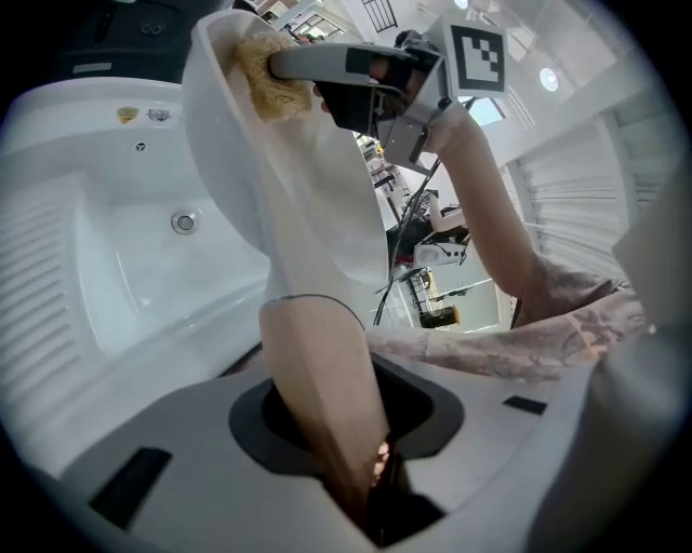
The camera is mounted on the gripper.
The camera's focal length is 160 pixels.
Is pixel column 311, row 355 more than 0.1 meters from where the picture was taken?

No

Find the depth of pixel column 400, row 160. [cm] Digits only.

14.2

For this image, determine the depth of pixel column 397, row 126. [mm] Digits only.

112

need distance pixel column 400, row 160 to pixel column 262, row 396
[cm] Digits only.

21.1

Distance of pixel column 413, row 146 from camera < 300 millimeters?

Yes

